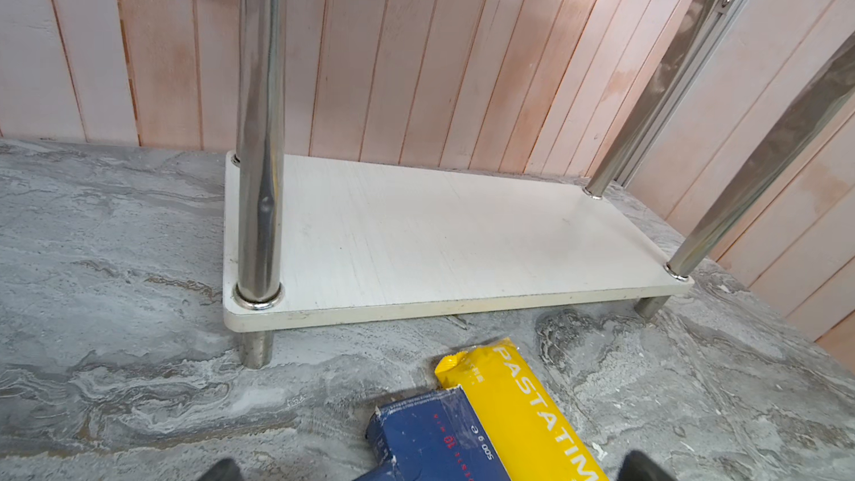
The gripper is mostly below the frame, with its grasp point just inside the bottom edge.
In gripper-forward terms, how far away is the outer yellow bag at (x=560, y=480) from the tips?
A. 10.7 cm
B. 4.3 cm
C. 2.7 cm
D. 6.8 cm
A. 10.7 cm
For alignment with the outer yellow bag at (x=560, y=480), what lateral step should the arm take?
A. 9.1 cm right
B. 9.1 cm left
A. 9.1 cm right
